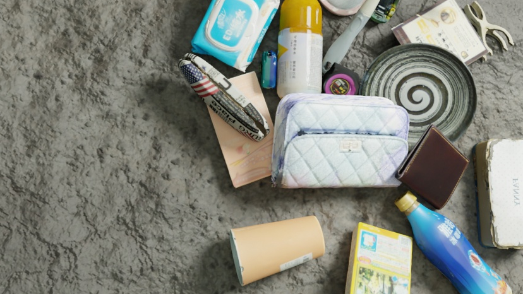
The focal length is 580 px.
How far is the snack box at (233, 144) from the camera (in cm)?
86.3
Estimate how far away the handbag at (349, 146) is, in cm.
83.7
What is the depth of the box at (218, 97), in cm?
82.3
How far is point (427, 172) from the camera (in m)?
0.861
